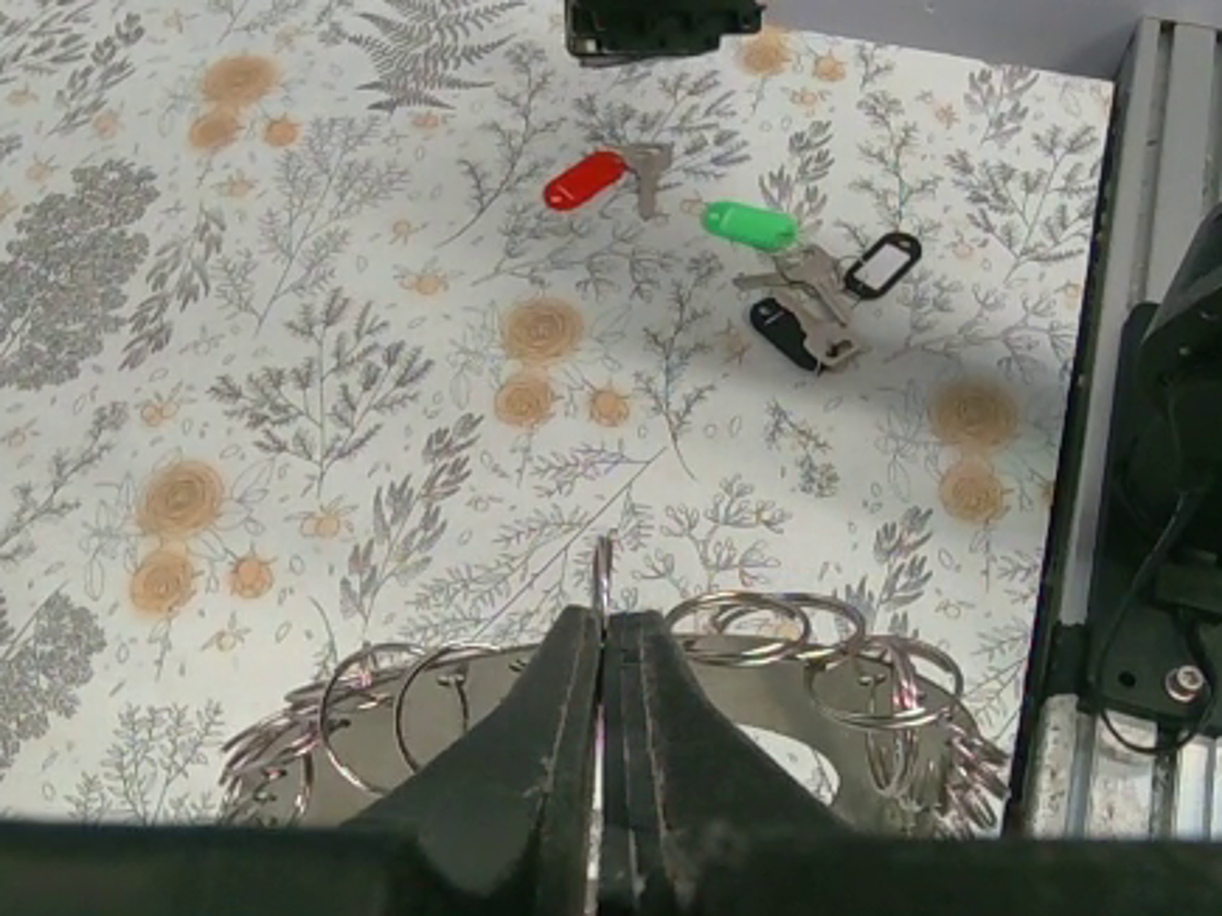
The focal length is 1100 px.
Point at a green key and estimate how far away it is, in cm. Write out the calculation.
Position in the image: (759, 229)
Endpoints: (707, 213), (794, 238)
Size in the image = sqrt((794 - 707)^2 + (238 - 213)^2) = 91 px
Physical size: about 4.6 cm
Depth = focal length * physical size / size in the image = 1100 * 4.6 / 91 = 55.6 cm
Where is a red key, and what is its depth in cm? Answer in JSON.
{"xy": [582, 181], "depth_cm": 56.7}
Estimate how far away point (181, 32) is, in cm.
65.2
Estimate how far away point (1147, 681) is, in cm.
41.2
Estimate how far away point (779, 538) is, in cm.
46.2
